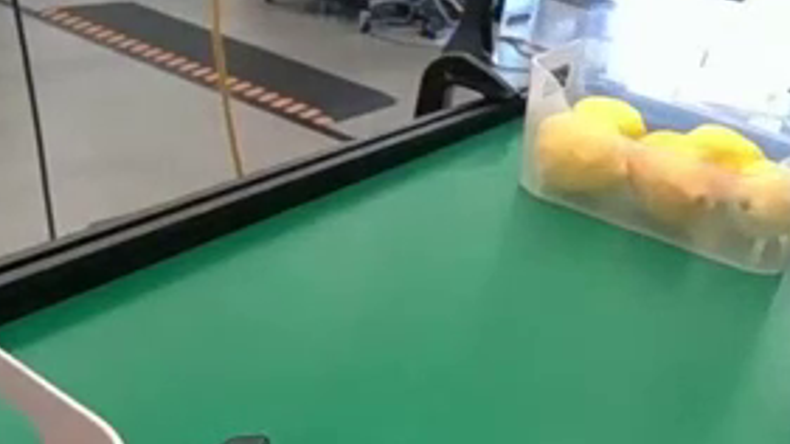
[request] Would the yellow plastic lemon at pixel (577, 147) be on the left or right hand side of a person facing the camera head-on?
[a] right
[b] left
[reply] b
[request] Suppose the robot wants the yellow plastic lemon to leave its view as fast as possible. Should it rotate the camera left or right?
[a] right
[b] left
[reply] b
